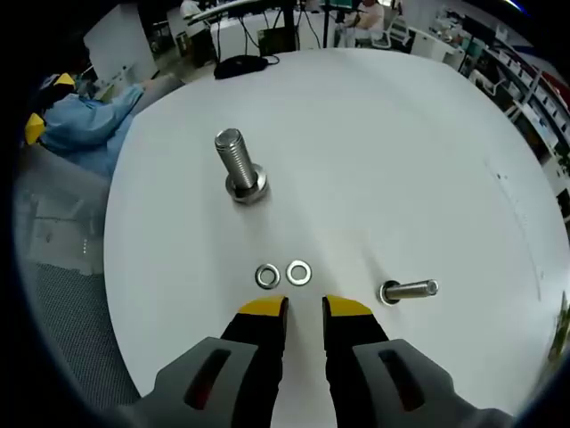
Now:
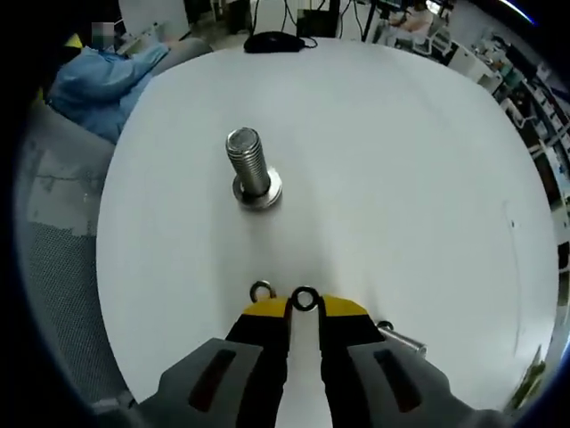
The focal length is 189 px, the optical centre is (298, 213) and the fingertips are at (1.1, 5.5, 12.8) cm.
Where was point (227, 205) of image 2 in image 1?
[222, 202]
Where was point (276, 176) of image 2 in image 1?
[261, 170]
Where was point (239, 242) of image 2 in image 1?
[236, 234]
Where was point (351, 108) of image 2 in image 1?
[319, 106]
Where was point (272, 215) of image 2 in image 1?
[264, 205]
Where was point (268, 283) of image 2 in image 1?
[271, 266]
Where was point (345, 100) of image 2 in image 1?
[312, 101]
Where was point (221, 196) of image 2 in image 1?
[216, 199]
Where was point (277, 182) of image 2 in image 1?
[263, 173]
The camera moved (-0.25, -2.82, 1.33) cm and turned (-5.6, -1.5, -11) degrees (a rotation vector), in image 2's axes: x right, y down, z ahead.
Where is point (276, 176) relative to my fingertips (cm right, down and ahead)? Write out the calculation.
In image 1: (261, 170)
Lens distortion: small
Without the rotation = (261, 170) rotated by (5.6, 1.5, 11) degrees = (276, 144)
Parallax in y = 144 - 176 = -32 px
Pixels from centre = 144 - 213 = -69 px
Depth = (focal length × move down - pixels from centre × move ahead) / parallax = (189 × (-2.82) - (-69) × 1.33) / (-32) = (-532.98 - (-91.77)) / (-32) = -441.21 / (-32) = 13.8 cm
Right of the camera = (x - centre x) × depth / focal length = (276 - 298) × 13.8 / 189 = -1.6 cm
Down from the camera = (y - centre y) × depth / focal length = (176 - 213) × 13.8 / 189 = -2.7 cm
Offset = (right, down, depth) - fingertips = (-1.6, -2.7, 13.8) - (1.1, 5.5, 12.8) = (-2.7, -8.2, 1.0) cm
Between the fingers? no
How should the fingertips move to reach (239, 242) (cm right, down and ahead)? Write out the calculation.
In image 1: (236, 234)
Lens distortion: small
Without the rotation = (236, 234) rotated by (5.6, 1.5, 11) degrees = (241, 204)
Parallax in y = 204 - 242 = -38 px
Pixels from centre = 204 - 213 = -9 px
Depth = (focal length × move down - pixels from centre × move ahead) / parallax = (189 × (-2.82) - (-9) × 1.33) / (-38) = (-532.98 - (-11.97)) / (-38) = -521.01 / (-38) = 13.7 cm
Right of the camera ≈ -4.5 cm
Down from the camera ≈ 2.2 cm
Offset = (right, down, depth) - fingertips = (-4.5, 2.2, 13.7) - (1.1, 5.5, 12.8) = (-5.6, -3.3, 0.9) cm
Between the fingers? no
